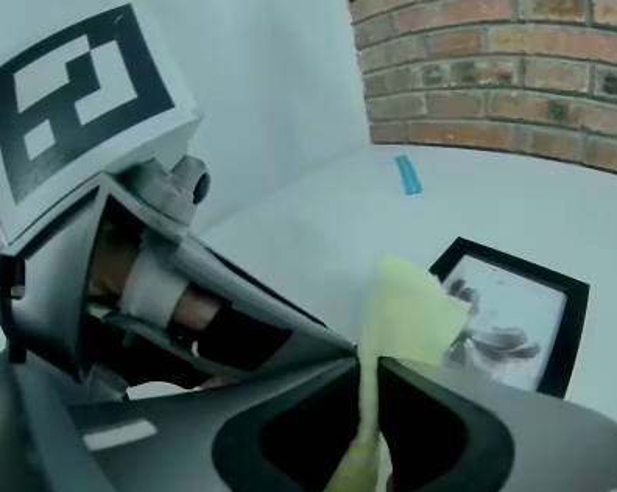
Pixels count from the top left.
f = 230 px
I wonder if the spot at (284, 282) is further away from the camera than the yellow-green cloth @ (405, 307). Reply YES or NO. YES
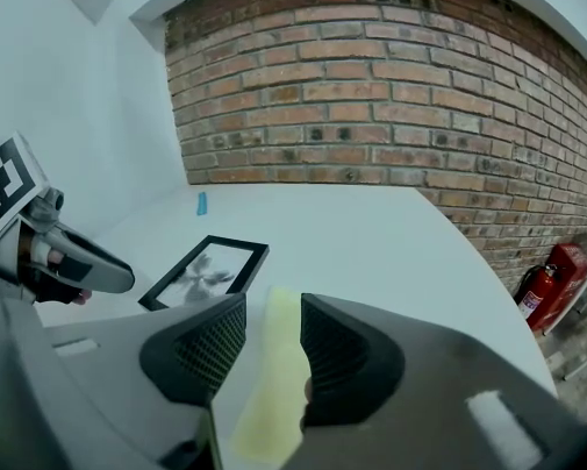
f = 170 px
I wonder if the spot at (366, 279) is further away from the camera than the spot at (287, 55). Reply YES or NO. NO
